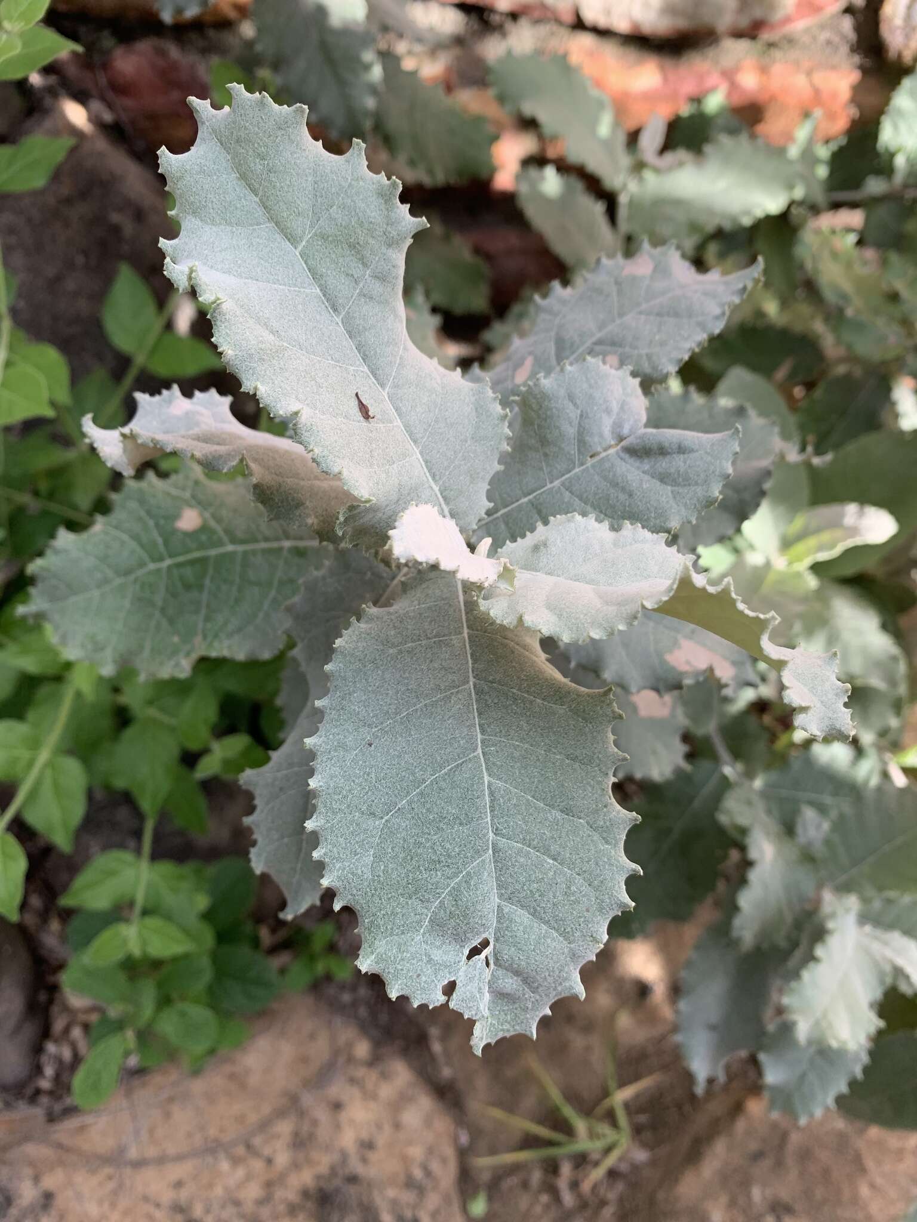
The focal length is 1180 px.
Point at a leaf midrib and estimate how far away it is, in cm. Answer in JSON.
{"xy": [333, 313], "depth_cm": 23.1}
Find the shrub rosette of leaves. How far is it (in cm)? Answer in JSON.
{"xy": [418, 565], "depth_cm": 21.7}
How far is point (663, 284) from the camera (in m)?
0.297
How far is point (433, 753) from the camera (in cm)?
22.9
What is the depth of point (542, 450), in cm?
26.7
